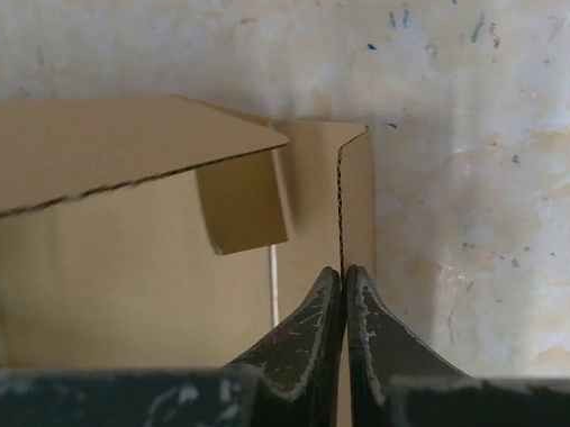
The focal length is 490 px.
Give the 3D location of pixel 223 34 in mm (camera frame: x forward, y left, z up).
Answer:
(236, 28, 85)

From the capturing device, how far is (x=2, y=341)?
0.365 meters

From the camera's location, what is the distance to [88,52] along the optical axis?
0.911 feet

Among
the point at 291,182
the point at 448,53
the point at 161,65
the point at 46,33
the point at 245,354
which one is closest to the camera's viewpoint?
the point at 245,354

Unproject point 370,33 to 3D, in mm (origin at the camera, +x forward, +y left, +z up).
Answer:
(202, -36, 76)

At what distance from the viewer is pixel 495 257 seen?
0.194 m

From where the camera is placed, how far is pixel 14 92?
31.1 centimetres

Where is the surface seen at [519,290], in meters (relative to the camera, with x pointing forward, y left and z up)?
(0.192, -0.098, -0.032)

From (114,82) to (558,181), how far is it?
8.91 inches

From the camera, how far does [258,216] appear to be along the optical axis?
22.5cm

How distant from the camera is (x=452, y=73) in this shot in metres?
0.188

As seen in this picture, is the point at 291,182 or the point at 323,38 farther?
the point at 291,182

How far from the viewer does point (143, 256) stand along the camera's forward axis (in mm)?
286

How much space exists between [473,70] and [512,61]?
0.049ft

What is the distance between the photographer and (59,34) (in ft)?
0.936

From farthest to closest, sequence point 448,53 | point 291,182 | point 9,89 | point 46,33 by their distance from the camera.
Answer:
point 9,89, point 46,33, point 291,182, point 448,53

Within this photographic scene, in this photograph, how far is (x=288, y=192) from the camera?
235 mm

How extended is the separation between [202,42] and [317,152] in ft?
0.261

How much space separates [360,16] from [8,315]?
0.995 ft

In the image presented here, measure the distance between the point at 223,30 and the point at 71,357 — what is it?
9.11 inches

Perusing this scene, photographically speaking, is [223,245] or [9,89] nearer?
[223,245]

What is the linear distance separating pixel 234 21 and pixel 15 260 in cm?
21.6
